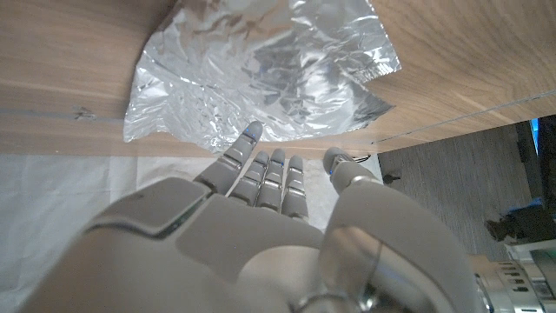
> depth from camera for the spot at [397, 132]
0.484 m
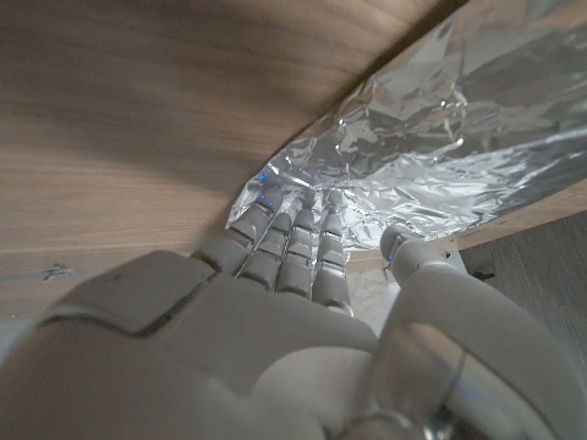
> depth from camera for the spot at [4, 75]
0.096 m
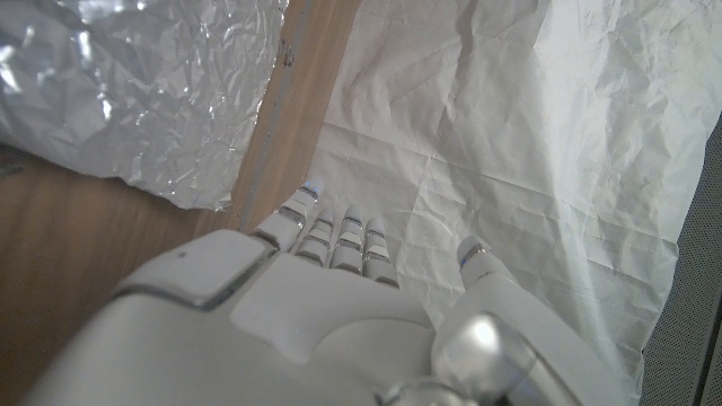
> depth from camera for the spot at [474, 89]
0.504 m
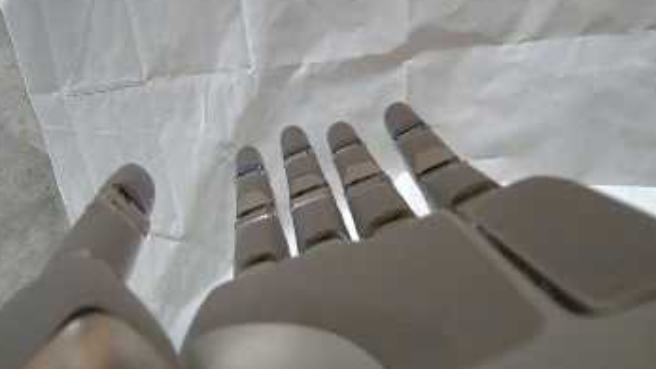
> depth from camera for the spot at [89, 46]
0.739 m
